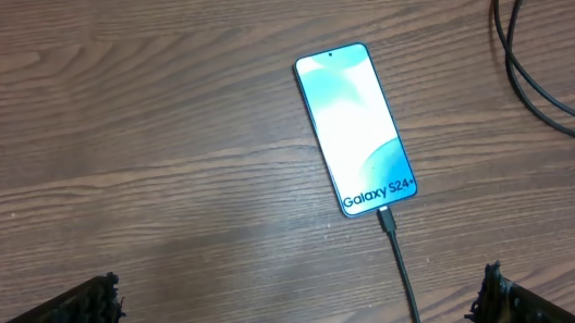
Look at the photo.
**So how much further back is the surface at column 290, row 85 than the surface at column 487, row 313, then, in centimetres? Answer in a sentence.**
Compared with the surface at column 487, row 313, the surface at column 290, row 85 is farther from the lens by 25.2 cm.

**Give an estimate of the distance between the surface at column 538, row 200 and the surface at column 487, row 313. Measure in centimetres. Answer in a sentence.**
Taking depth into account, the surface at column 538, row 200 and the surface at column 487, row 313 are 32.3 cm apart.

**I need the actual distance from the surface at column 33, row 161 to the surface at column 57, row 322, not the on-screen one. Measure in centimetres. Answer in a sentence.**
A string stretched from the surface at column 33, row 161 to the surface at column 57, row 322 would measure 30.0 cm.

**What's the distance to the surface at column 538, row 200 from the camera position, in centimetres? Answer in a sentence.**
The image puts the surface at column 538, row 200 at a depth of 34.6 cm.

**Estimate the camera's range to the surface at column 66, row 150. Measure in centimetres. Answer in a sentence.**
The surface at column 66, row 150 appears at a camera distance of 31.1 cm.

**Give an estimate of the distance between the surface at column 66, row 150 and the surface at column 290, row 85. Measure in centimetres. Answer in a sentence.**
Measured in 3D, the distance from the surface at column 66, row 150 to the surface at column 290, row 85 is 21.0 cm.

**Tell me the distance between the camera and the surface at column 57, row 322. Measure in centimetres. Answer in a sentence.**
The surface at column 57, row 322 has a depth from the camera of 6.8 cm.

